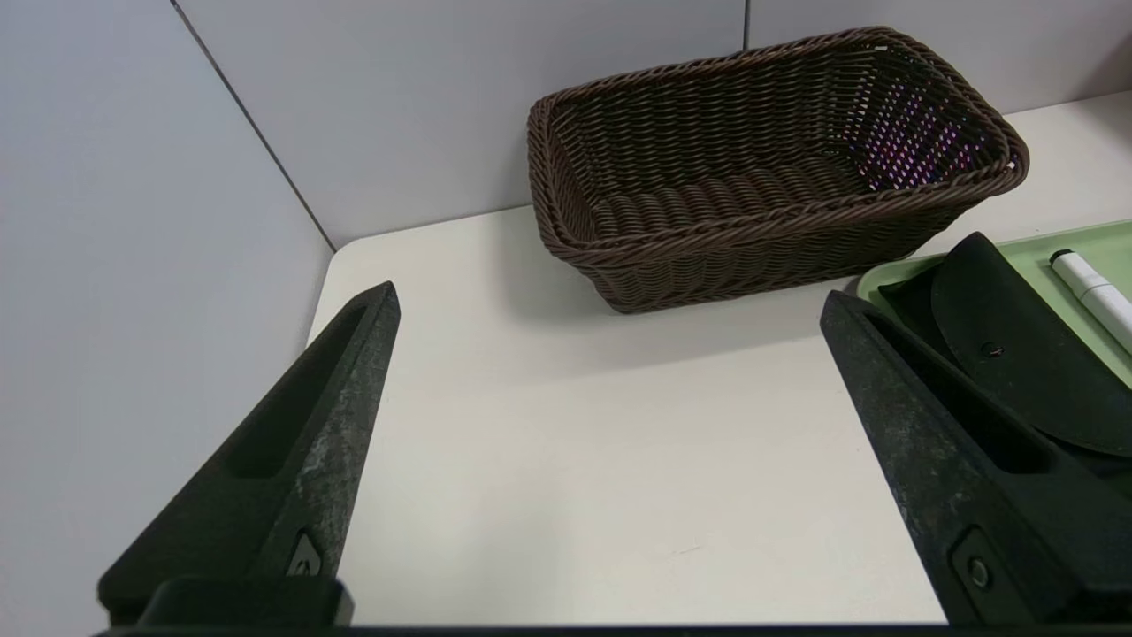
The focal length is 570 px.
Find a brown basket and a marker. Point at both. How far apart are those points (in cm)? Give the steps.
Brown basket: pixel (756, 171), depth ≈ 50.2 cm
Marker: pixel (1098, 295), depth ≈ 35.6 cm
Offset in the image plane ≈ 20.2 cm
Depth offset = 50.2 − 35.6 = 14.6 cm
Straight-line distance = √(offset in the image plane² + depth offset²) = √(20.2² + 14.6²) = 24.9 cm
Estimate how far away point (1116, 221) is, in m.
0.393
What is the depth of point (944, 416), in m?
0.083
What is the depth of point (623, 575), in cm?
31.6
